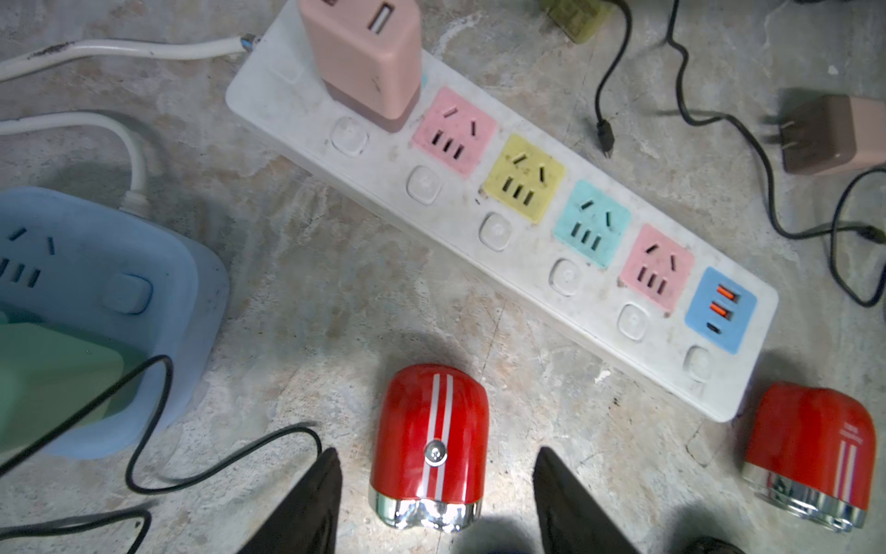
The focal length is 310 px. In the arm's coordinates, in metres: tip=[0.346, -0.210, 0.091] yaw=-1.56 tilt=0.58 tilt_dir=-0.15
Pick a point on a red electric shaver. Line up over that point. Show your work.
Red electric shaver: at (432, 445)
Spot straight below the gripper: (426, 409)
Offset right in the image ≈ 0.003 m
Offset up in the image ≈ -0.015 m
Image right, in the arm's axes = (cos(yaw), sin(yaw)) = (cos(-1.56), sin(-1.56)) = (0.011, -1.000)
Image up, in the arm's axes = (-sin(yaw), cos(yaw)) = (1.000, 0.011)
Move = offset right × image right + offset up × image up = 0.003 × (0.011, -1.000) + (-0.015) × (1.000, 0.011) = (-0.015, -0.003) m
Target = tip + move = (0.346, -0.210) + (-0.015, -0.003) = (0.331, -0.213) m
Distance to move = √((-0.015)² + (-0.003)²) = 0.015 m
Already lined up (within 0.02 m)? 0.015 < 0.02, so yes
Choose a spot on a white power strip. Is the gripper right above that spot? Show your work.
White power strip: at (479, 268)
Spot straight below the gripper: (426, 409)
Offset right in the image ≈ 0.028 m
Offset up in the image ≈ 0.063 m
Image right, in the arm's axes = (cos(yaw), sin(yaw)) = (cos(-1.56), sin(-1.56)) = (0.011, -1.000)
Image up, in the arm's axes = (-sin(yaw), cos(yaw)) = (1.000, 0.011)
Move = offset right × image right + offset up × image up = 0.028 × (0.011, -1.000) + 0.063 × (1.000, 0.011) = (0.063, -0.027) m
Target = tip + move = (0.346, -0.210) + (0.063, -0.027) = (0.409, -0.237) m
Distance to move = √(0.063² + (-0.027)²) = 0.069 m
Lined up (within 0.02 m)? 0.069 ≥ 0.02, so no
